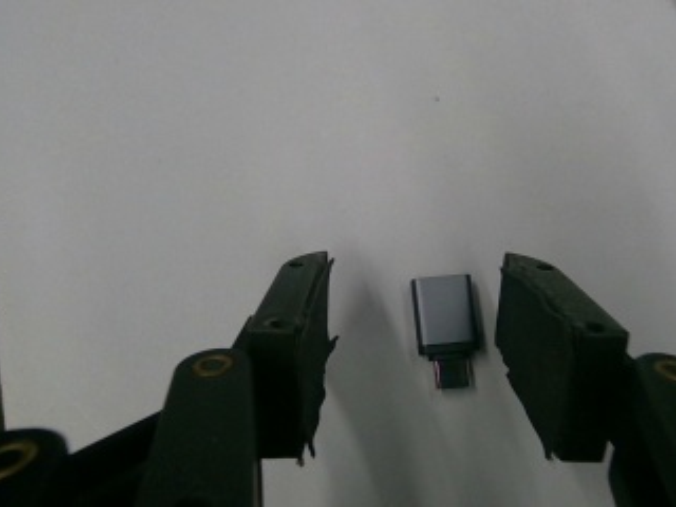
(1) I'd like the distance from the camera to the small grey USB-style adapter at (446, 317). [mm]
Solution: 108 mm.
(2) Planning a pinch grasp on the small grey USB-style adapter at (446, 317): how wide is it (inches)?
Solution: 0.6 in.
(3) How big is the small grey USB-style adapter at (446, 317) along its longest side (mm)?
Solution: 26 mm.
